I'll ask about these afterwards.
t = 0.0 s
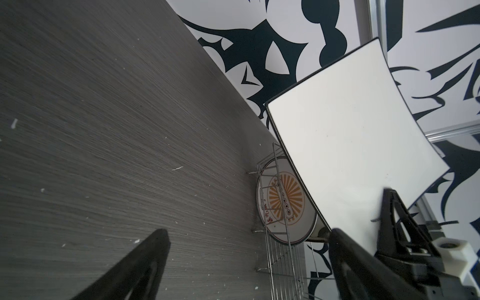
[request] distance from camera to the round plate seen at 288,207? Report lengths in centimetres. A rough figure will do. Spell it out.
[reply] Forty-two centimetres.
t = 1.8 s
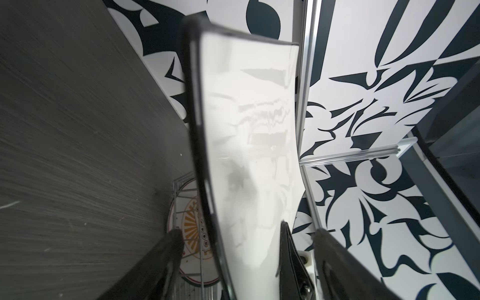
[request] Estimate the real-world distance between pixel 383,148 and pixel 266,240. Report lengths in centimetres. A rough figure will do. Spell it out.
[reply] One hundred one centimetres.
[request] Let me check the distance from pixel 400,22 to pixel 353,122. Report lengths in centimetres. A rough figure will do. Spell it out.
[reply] Thirty-five centimetres.
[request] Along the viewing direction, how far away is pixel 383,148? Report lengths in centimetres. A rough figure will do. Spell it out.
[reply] Eighty-seven centimetres.
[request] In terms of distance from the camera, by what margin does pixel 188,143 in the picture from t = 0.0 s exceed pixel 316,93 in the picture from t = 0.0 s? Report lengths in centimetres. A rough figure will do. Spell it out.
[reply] Thirteen centimetres.
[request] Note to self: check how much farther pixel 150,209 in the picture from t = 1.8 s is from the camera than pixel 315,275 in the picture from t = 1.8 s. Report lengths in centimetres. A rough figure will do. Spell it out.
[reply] Twelve centimetres.
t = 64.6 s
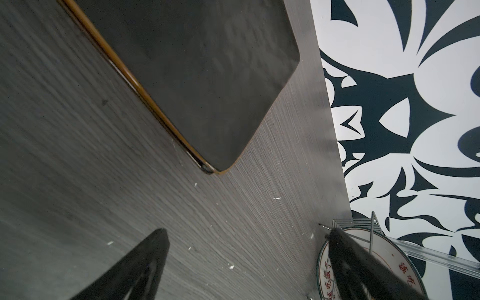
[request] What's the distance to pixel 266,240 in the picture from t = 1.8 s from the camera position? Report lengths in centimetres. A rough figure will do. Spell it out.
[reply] Fourteen centimetres.
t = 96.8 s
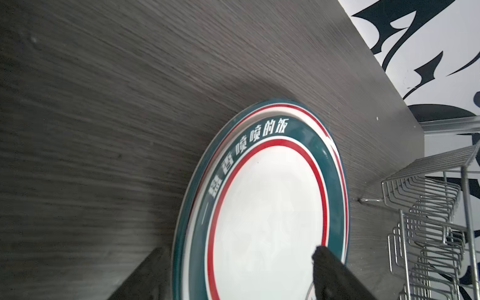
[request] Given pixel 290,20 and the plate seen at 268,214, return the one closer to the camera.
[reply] The plate seen at 268,214.
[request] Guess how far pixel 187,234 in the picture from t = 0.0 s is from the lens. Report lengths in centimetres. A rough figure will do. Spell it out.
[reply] Twenty-nine centimetres.
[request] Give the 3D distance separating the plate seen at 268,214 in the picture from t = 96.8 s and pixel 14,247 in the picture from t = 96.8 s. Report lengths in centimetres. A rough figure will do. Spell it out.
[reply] Fourteen centimetres.
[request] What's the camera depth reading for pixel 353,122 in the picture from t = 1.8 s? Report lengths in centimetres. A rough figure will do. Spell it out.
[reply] Sixty-nine centimetres.
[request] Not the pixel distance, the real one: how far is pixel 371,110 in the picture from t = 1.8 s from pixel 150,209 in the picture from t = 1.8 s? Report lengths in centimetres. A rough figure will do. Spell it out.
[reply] Seventy-nine centimetres.
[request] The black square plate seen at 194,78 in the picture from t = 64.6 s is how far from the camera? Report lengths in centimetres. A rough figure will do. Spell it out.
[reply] Twelve centimetres.
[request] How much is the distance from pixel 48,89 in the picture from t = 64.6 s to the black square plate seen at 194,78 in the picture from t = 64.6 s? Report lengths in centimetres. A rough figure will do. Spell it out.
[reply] Eight centimetres.
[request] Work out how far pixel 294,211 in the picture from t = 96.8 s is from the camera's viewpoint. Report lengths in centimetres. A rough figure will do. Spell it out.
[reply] Nineteen centimetres.
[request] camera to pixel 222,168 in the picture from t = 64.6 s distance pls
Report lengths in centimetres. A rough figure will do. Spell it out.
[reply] Thirteen centimetres.
